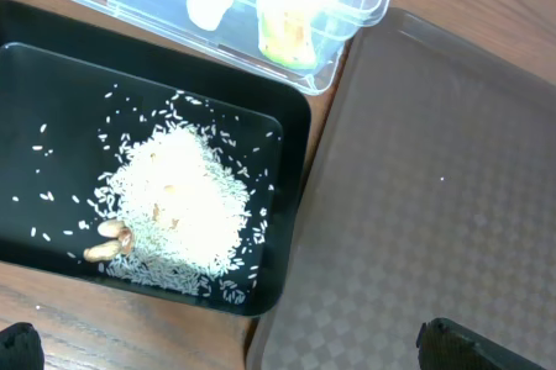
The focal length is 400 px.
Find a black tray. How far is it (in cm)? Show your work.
Pixel: (31, 68)
Opposite edges: (70, 276), (125, 38)
Apparent size = √((125 − 70)² + (276 − 38)²) = 244 px
Physical size ≈ 18.9 cm
Depth = focal length × physical size ÷ apparent size = 400 × 18.9 ÷ 244 = 31.0 cm
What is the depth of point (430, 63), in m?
0.415
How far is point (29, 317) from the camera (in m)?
0.285
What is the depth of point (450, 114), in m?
0.403
